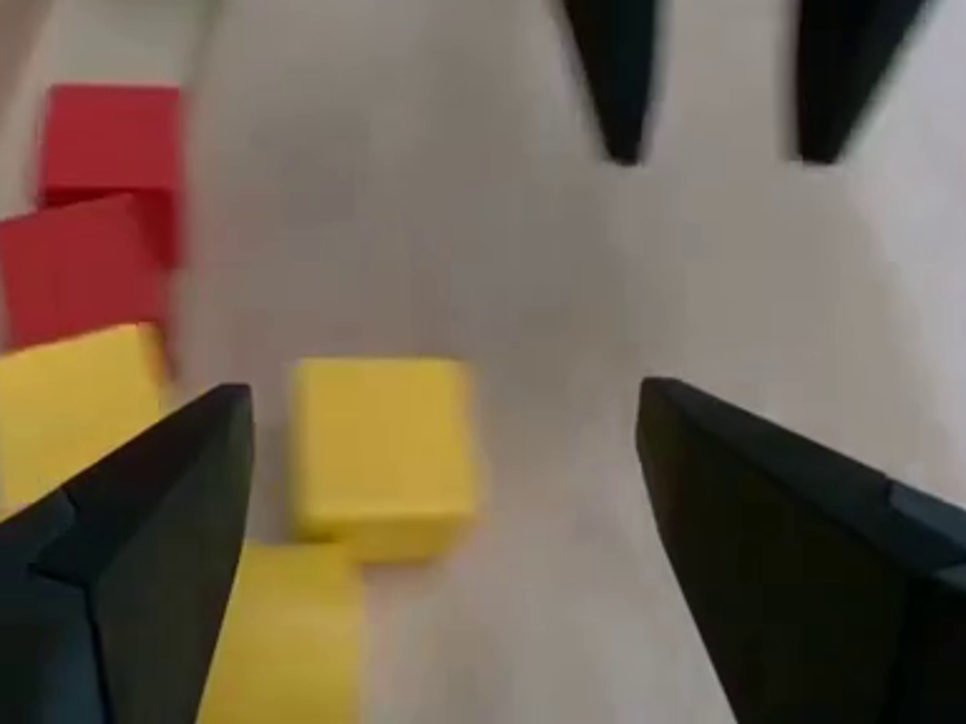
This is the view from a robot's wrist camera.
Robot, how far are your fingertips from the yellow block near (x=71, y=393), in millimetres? Distance from the claw tips to the yellow block near (x=71, y=393) is estimated at 68 millimetres.
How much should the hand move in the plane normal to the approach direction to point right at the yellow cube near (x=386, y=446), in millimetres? The in-plane displacement from the gripper axis to the yellow cube near (x=386, y=446) amounts to 7 millimetres to the left and 22 millimetres down.
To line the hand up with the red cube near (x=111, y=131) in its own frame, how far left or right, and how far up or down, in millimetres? To line the gripper up with the red cube near (x=111, y=131) in its own frame, it should move 65 millimetres to the left and 23 millimetres up.
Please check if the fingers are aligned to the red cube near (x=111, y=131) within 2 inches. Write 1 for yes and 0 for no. 0
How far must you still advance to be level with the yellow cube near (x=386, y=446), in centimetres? Along where the gripper points, the separation between its tips and the yellow cube near (x=386, y=446) is 2.6 centimetres.
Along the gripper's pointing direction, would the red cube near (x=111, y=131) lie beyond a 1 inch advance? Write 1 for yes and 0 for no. 1
